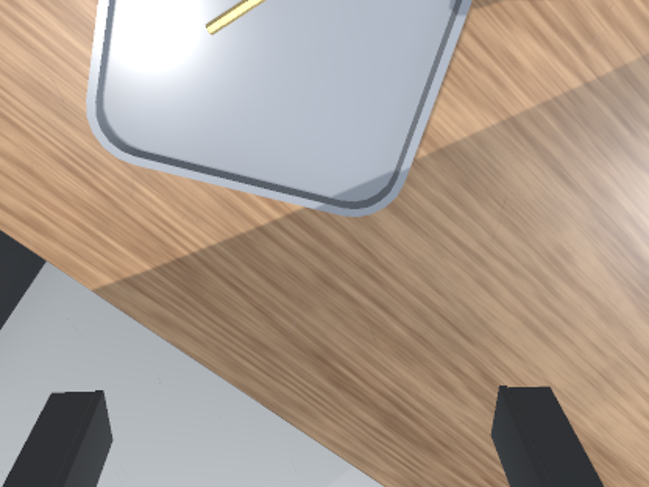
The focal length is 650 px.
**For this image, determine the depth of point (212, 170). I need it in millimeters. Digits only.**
428

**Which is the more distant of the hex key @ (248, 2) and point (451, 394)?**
point (451, 394)

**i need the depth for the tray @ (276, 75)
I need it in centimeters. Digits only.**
40.8

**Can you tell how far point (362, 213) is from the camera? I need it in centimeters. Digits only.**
43.9

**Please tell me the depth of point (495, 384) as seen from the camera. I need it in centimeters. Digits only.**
53.2

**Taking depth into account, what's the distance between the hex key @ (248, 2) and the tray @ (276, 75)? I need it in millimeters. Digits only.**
46

